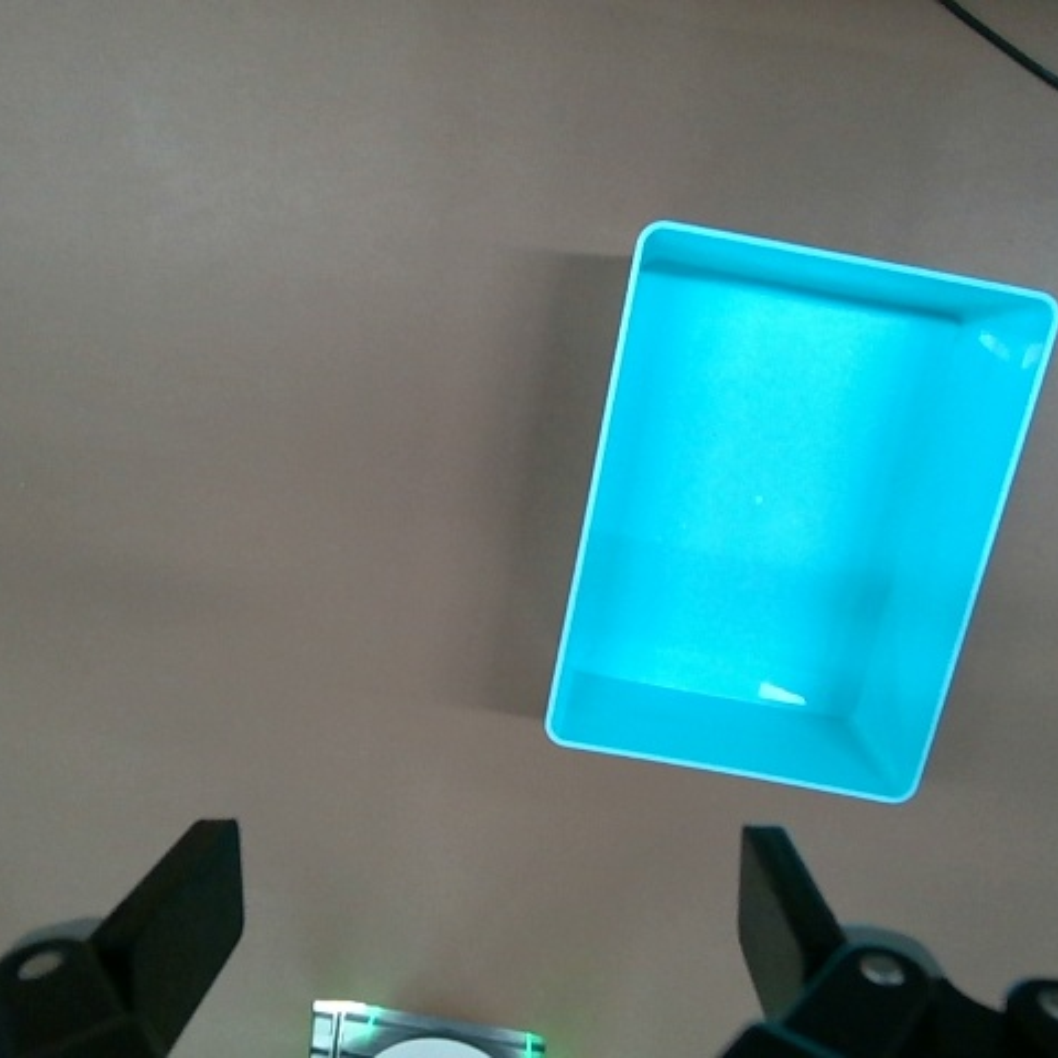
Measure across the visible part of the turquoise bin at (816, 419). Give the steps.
Real size ≈ 25.4 cm
Edges: (593, 478), (988, 553)
Size in the image = √((988 − 593)² + (553 − 478)²) = 402 px
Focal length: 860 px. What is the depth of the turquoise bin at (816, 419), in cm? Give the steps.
Depth = focal length × real size / size in the image = 860 × 25.4 / 402 = 54.3 cm
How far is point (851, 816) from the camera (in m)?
0.66
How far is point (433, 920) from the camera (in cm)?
69.1
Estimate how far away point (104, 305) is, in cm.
58.7
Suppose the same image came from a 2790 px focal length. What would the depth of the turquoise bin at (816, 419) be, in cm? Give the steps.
Depth = focal length × real size / size in the image = 2790 × 25.4 / 402 = 176.3 cm
